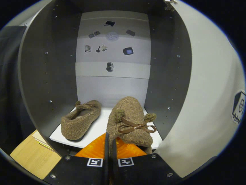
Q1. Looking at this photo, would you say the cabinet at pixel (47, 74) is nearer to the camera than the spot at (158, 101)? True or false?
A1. true

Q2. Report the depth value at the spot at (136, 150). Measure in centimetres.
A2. Relative to the camera, the spot at (136, 150) sits at a depth of 9 cm.

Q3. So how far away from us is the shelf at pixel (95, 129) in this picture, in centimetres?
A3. The camera sees the shelf at pixel (95, 129) at a depth of 26 cm.

